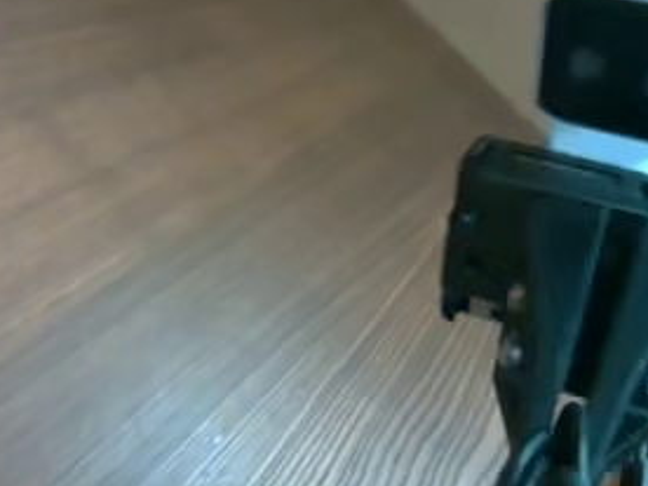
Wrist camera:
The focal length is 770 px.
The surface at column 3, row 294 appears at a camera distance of 36.3 cm.
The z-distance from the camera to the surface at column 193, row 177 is 48.9 cm.
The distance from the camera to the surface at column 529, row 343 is 17.2 cm.
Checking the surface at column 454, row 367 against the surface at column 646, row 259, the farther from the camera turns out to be the surface at column 454, row 367.
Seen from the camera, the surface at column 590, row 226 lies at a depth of 18.1 cm.
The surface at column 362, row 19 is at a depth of 79.6 cm.
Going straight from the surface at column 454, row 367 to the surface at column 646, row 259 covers 35.0 cm.
